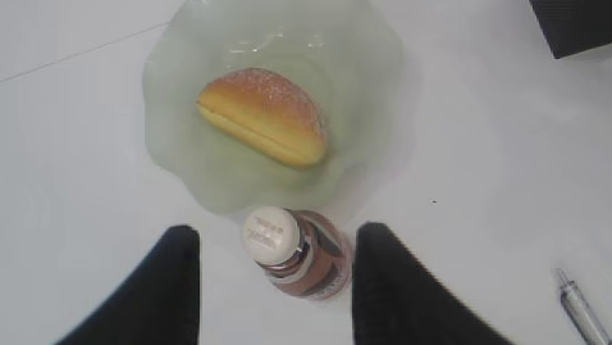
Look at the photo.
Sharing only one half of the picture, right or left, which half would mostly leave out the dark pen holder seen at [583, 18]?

left

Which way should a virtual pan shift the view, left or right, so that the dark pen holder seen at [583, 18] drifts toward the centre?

right

